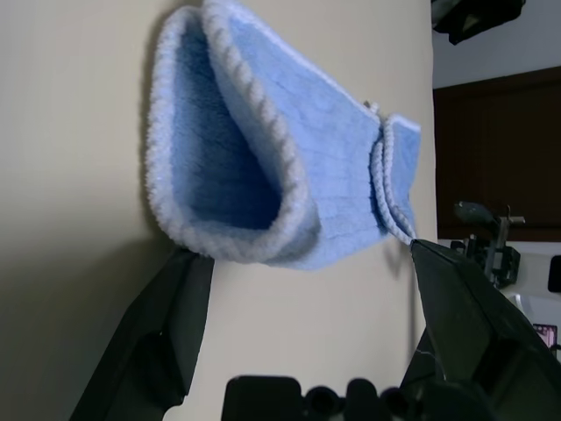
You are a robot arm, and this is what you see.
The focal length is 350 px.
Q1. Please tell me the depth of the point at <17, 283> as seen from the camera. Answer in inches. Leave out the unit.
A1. 3.3

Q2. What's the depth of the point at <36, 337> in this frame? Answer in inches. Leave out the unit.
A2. 3.5

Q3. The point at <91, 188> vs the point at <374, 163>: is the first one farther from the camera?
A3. nope

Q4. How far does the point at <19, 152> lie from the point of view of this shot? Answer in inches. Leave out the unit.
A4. 3.3

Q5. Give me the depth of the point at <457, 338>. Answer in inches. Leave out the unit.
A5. 3.2

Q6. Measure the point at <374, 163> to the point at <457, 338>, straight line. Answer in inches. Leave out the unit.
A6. 6.7

